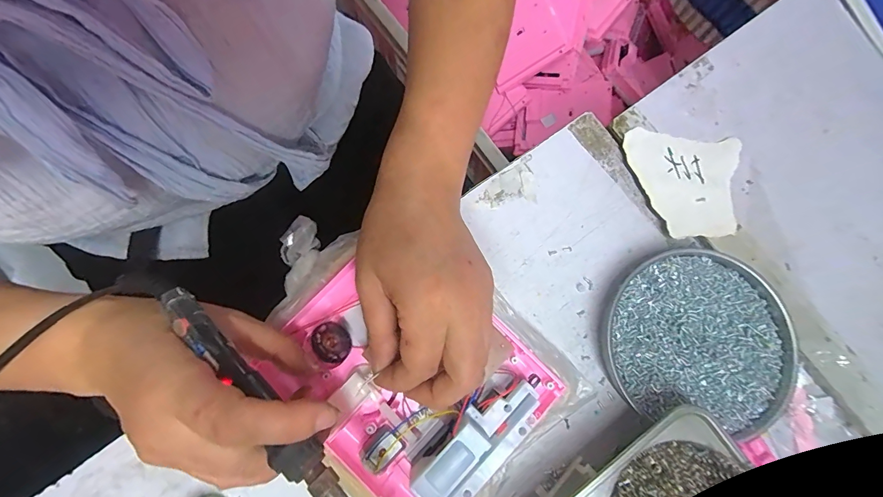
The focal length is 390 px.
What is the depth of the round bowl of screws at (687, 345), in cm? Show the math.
Edge pixels: (600, 343), (796, 343)
True span ≈ 14.8 cm
Span in the image = 796 − 600 = 196 px
Depth = focal length × true span ÷ span in the image = 390 × 14.8 ÷ 196 = 29.4 cm
